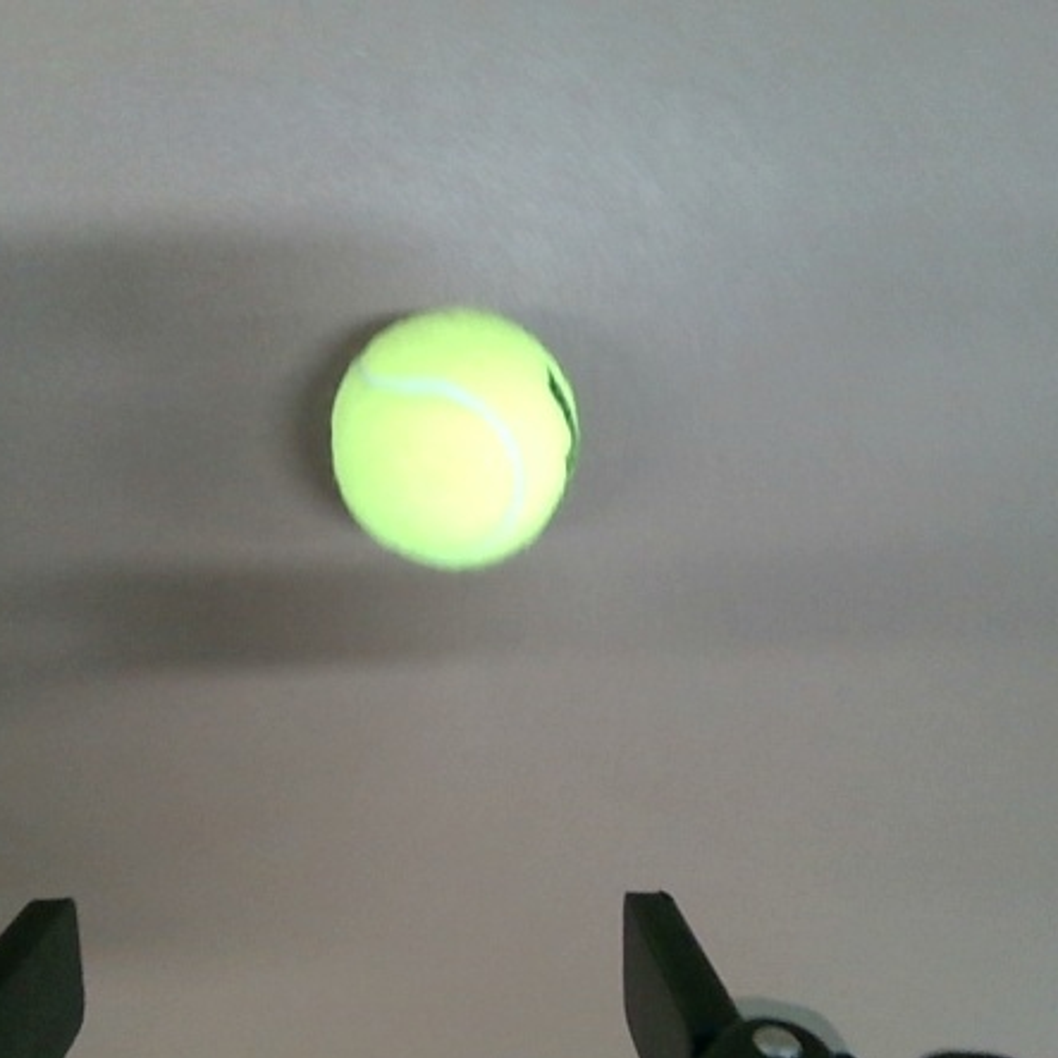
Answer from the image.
From the camera, how far is the tennis ball?
1) 0.222 meters 2) 0.066 meters 3) 0.406 meters 4) 0.121 meters
Answer: 1
Determine the physical width of the tennis ball.
1) 0.023 meters 2) 0.038 meters 3) 0.063 meters 4) 0.104 meters
Answer: 3
